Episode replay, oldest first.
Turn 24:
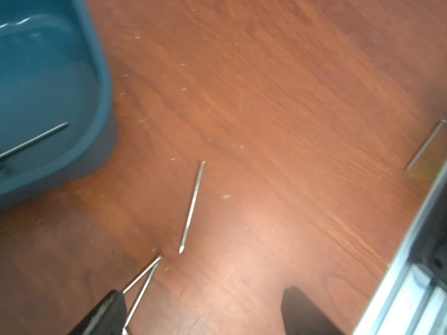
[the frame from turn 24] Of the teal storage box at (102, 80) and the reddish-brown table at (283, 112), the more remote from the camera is the reddish-brown table.
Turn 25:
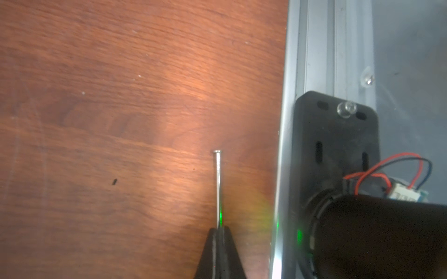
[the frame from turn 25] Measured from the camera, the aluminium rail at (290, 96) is 12.6 centimeters away.
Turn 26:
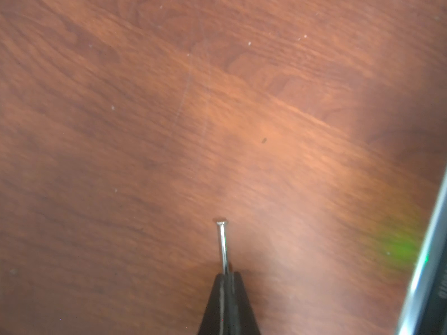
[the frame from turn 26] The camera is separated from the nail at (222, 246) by 10.0 centimeters.
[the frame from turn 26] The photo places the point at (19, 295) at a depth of 9.9 centimeters.
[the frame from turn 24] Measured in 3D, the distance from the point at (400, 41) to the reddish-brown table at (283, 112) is 17.6 centimeters.
